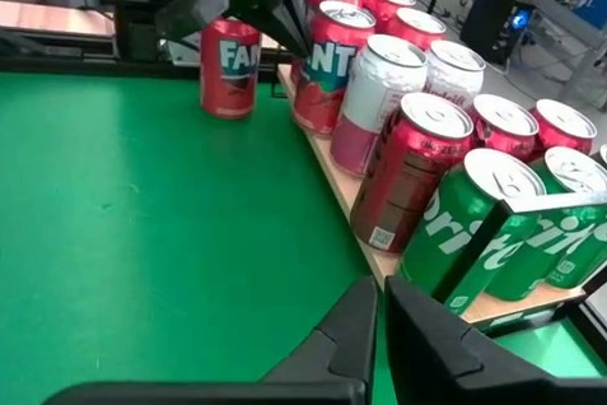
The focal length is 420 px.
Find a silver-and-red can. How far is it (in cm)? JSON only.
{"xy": [421, 147], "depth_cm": 27.7}
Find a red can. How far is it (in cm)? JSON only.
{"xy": [342, 21], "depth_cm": 37.4}
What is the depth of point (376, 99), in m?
0.352
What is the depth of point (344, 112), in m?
0.383
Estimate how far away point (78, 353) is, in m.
0.277
